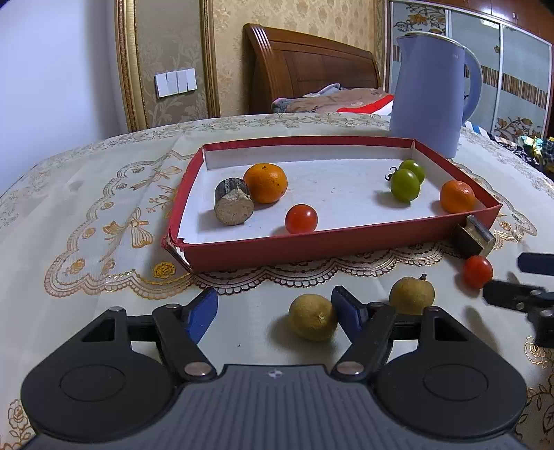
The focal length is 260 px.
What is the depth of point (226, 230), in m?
0.22
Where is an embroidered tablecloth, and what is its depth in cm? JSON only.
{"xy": [87, 208], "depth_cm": 26.6}
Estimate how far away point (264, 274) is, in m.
0.18
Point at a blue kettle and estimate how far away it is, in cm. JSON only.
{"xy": [428, 97], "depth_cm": 35.0}
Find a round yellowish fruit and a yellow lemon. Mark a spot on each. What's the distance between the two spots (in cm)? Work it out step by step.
Round yellowish fruit: pixel (411, 296), depth ~ 13.8 cm
Yellow lemon: pixel (312, 321), depth ~ 13.2 cm
Offset across the image ~ 6.3 cm
Depth offset = 13.8 - 13.2 = 0.6 cm
Straight-line distance = sqrt(offset across the image**2 + depth offset**2) = sqrt(6.3**2 + 0.6**2) = 6.3 cm
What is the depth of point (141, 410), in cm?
4.1
